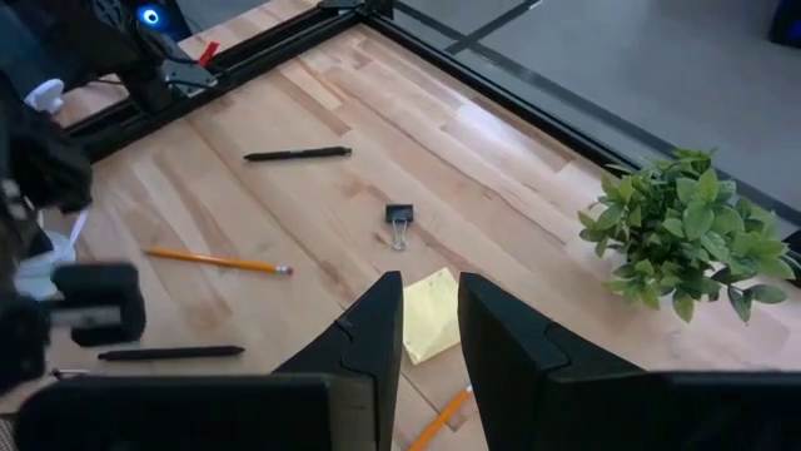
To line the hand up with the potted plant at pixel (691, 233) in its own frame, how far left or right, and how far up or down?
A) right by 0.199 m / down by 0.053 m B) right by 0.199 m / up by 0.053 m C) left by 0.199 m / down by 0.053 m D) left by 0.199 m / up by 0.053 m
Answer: A
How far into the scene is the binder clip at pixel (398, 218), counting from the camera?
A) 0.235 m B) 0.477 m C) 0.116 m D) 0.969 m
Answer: B
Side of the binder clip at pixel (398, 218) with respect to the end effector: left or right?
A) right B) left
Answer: B
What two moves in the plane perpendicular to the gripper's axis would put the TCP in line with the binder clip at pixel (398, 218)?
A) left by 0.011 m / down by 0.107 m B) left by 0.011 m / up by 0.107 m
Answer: A
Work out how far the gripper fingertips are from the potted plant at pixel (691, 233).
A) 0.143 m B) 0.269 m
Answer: B
